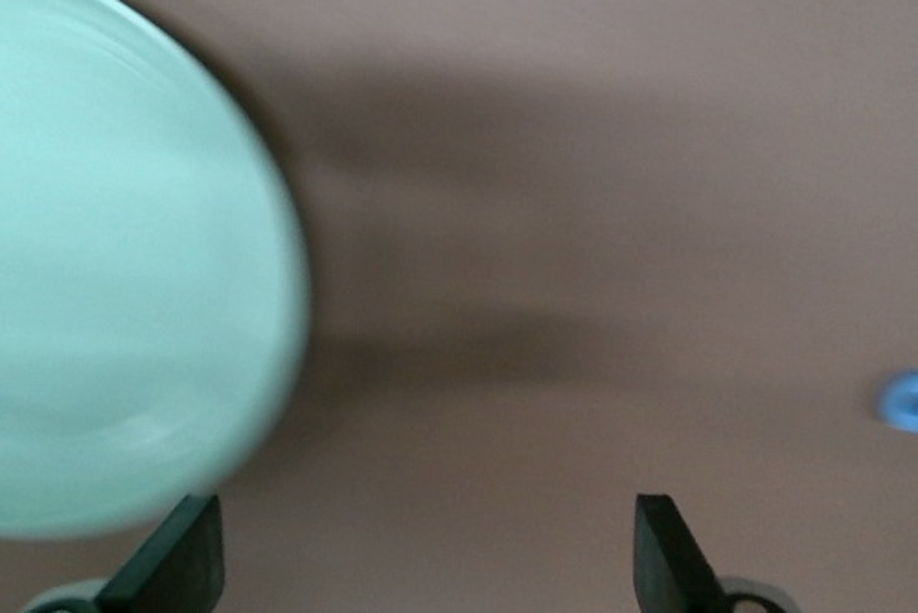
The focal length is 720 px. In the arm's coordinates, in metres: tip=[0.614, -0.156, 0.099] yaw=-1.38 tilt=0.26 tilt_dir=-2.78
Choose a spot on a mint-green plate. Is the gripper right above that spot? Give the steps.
Mint-green plate: at (159, 236)
Where the gripper would land: (432, 314)
Error right in the image: about -0.093 m
Error up in the image: about 0.034 m
Image right, in the arm's axes = (cos(yaw), sin(yaw)) = (cos(-1.38), sin(-1.38)) = (0.190, -0.982)
Image up, in the arm's axes = (-sin(yaw), cos(yaw)) = (0.982, 0.190)
Move = error right * image right + error up * image up = -0.093 * (0.190, -0.982) + 0.034 * (0.982, 0.190) = (0.016, 0.098) m
Target = tip + move = (0.614, -0.156) + (0.016, 0.098) = (0.630, -0.058) m
Distance to move = sqrt(0.016^2 + 0.098^2) = 0.099 m
Lined up (within 0.02 m)? 0.099 >= 0.02, so no
